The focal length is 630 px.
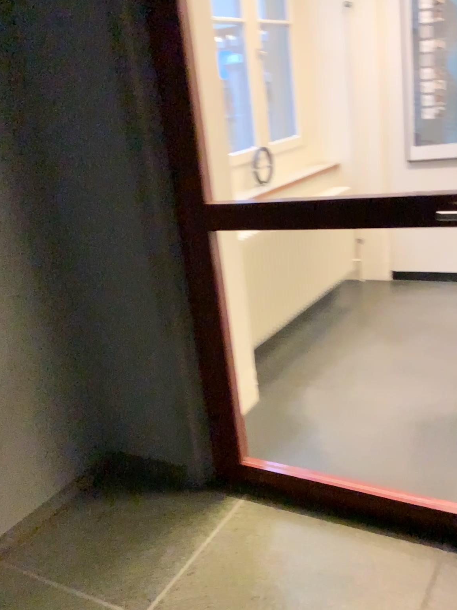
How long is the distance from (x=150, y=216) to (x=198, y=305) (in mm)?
343

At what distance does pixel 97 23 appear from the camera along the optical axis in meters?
1.93

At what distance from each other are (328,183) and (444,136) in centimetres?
79

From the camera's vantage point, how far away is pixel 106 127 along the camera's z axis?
6.77 feet

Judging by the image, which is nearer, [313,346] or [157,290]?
[157,290]

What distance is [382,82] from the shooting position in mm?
4233

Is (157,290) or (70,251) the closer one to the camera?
(157,290)

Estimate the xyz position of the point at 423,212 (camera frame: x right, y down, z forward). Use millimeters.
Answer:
(509, -240, 1668)

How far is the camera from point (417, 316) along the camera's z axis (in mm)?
3823

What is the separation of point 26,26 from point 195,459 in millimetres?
1647

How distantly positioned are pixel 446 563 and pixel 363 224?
1.05 meters

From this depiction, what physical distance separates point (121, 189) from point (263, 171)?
219 cm

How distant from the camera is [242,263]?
11.0 feet

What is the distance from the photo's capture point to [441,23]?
395cm

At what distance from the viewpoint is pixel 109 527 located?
2.25m

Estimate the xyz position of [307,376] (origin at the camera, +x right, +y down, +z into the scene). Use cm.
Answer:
(41, 37, 325)

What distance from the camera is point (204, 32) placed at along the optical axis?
2.72m

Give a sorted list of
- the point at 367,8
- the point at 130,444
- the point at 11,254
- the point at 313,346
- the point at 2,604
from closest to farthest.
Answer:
the point at 2,604 → the point at 11,254 → the point at 130,444 → the point at 313,346 → the point at 367,8

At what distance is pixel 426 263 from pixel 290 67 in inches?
66.3

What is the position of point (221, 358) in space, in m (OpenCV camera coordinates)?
(-0.02, 0.19, 2.25)

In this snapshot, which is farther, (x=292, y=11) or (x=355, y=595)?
(x=292, y=11)

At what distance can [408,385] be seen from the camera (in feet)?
9.84

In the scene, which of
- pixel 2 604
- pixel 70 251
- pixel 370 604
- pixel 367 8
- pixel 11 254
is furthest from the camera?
pixel 367 8
